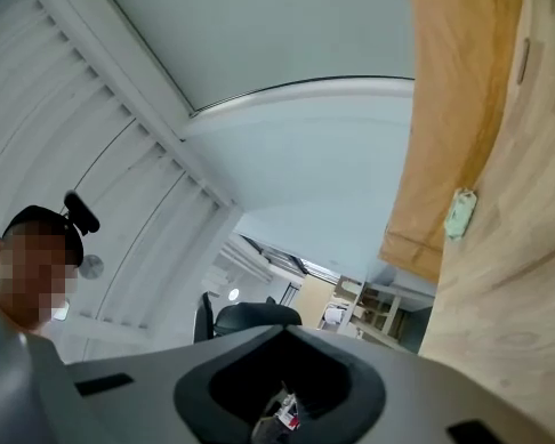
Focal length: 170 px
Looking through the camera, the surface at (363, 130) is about 63 centimeters away.
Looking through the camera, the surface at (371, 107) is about 52 centimeters away.
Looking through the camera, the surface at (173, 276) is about 183 centimeters away.
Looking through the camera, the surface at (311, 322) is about 274 centimeters away.
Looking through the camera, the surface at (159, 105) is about 113 centimeters away.
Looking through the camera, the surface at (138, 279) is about 149 centimeters away.
